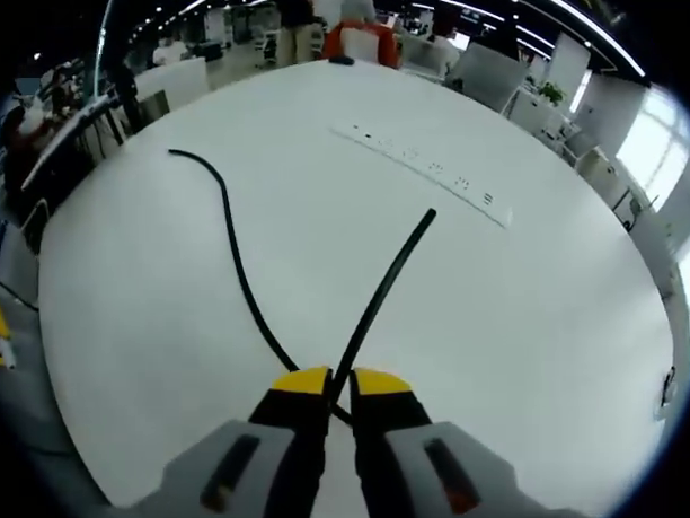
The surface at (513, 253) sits 232 mm from the camera.
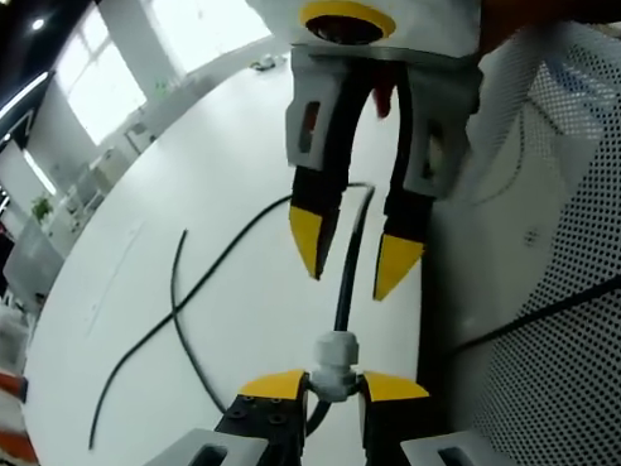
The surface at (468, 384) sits 153 mm from the camera.
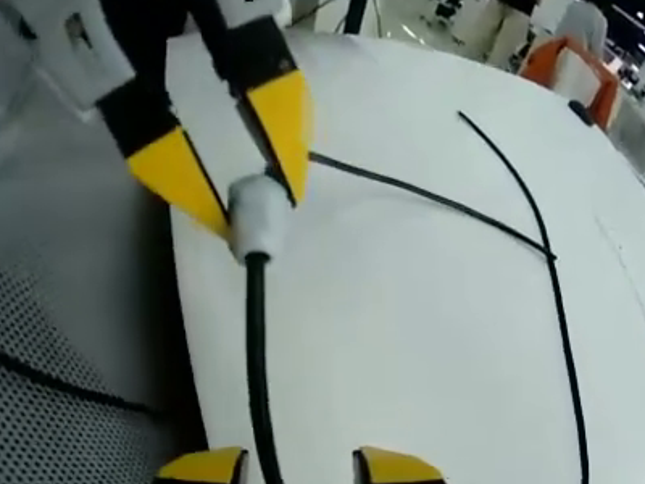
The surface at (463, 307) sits 244 mm from the camera.
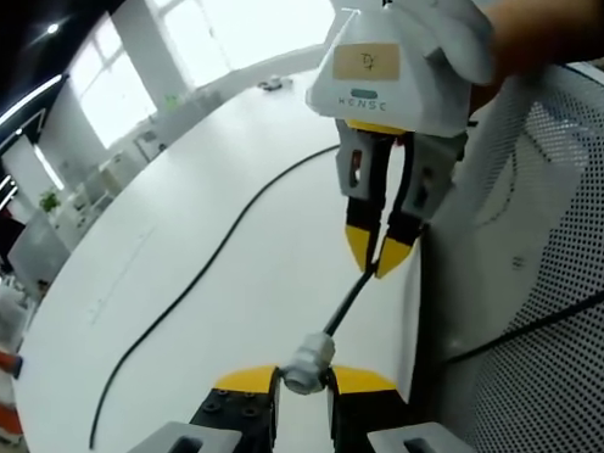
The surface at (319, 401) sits 191 mm from the camera.
